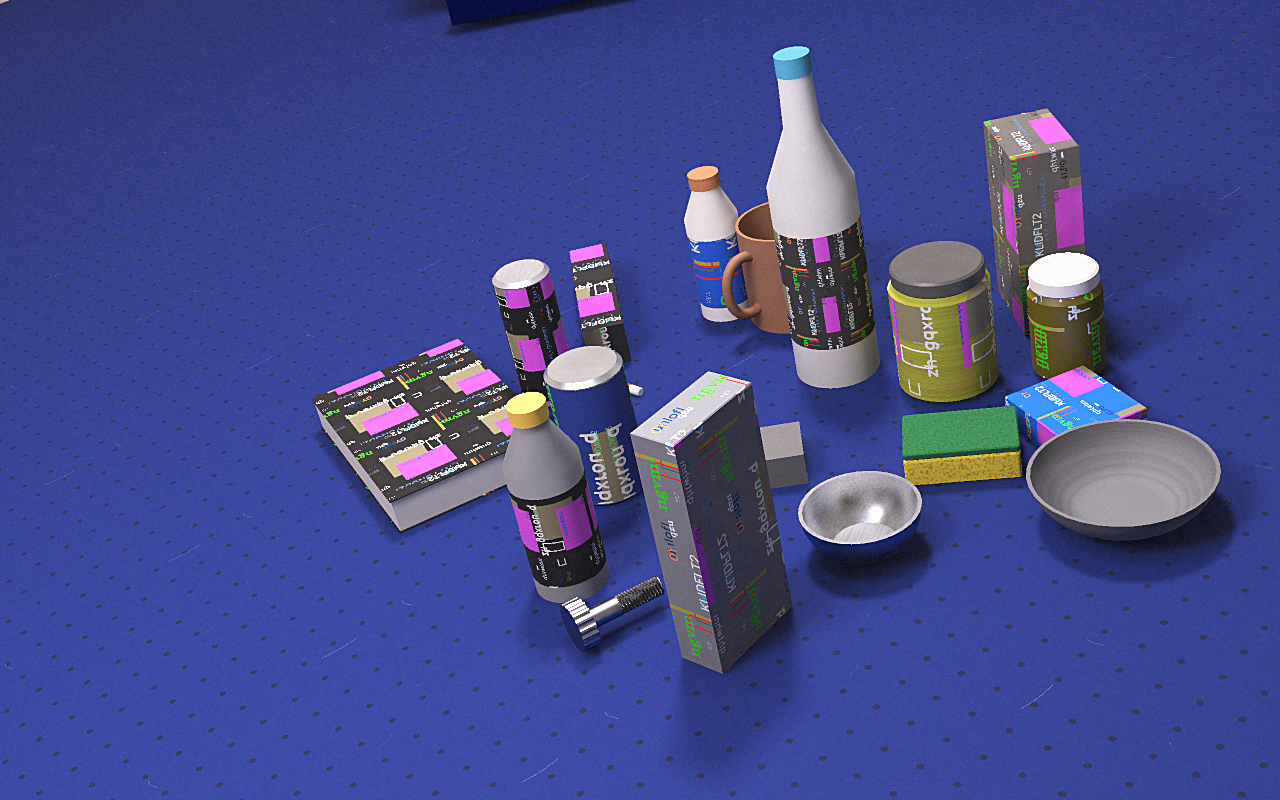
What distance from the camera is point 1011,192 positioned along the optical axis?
1395 millimetres

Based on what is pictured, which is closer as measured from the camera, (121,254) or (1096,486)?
(1096,486)

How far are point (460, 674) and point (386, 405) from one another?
1.240 feet

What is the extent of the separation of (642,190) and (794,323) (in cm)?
51.9

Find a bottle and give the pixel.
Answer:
(819, 239)

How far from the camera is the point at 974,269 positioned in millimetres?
1337

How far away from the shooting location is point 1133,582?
1.150m

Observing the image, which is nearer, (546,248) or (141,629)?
(141,629)

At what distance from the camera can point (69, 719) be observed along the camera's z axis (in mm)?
1252

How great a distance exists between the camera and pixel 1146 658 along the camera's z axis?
1.082 metres

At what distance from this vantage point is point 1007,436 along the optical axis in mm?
1277

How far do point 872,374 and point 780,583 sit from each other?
33.4 centimetres

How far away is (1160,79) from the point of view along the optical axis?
1890 millimetres

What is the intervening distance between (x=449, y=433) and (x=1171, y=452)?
0.612 metres

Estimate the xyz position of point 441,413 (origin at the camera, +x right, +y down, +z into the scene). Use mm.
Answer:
(-181, 12, 1478)

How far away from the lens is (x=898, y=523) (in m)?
1.247

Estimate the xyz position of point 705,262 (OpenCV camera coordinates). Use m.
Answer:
(0.063, -0.133, 1.563)

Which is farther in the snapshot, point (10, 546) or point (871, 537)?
point (10, 546)
